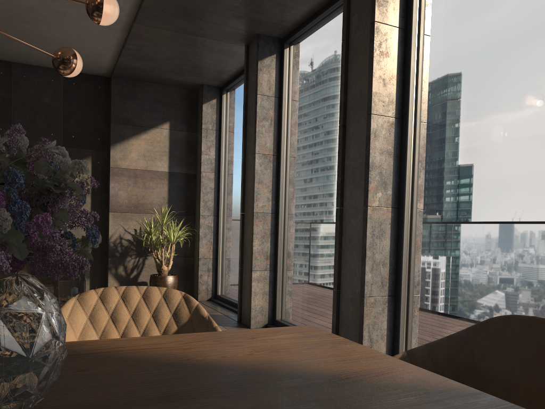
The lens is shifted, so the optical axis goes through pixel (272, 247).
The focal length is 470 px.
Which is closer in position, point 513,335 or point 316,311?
point 513,335

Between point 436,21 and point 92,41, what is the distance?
3866 millimetres

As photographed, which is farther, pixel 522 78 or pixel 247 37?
pixel 247 37

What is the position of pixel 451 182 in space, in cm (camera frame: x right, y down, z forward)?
(108, -39, 284)

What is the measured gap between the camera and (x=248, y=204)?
16.5 feet

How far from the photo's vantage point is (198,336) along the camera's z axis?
1124mm

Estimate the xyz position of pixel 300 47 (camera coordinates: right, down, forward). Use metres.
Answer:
(0.27, -1.95, 4.58)

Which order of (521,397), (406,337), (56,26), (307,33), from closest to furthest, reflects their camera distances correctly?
(521,397) < (406,337) < (307,33) < (56,26)

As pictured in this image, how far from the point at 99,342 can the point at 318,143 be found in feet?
11.5

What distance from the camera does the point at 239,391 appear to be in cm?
75

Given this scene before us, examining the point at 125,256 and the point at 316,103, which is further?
the point at 125,256

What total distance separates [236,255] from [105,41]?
2.89 metres

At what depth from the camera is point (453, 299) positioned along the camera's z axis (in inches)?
111

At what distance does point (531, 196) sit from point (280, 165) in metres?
2.84

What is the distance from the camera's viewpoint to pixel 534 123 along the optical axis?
2354mm

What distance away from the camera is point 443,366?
126 cm

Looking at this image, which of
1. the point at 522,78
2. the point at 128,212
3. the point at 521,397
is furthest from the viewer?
the point at 128,212

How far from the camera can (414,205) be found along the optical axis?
312 cm

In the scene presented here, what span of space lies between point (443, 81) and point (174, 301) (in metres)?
2.29

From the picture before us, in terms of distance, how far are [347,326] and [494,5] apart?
7.06 feet

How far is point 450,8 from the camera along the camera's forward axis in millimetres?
2860

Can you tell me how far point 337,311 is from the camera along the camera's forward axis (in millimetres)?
3426

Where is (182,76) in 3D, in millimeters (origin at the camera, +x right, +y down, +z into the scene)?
(-1182, -2248, 6195)
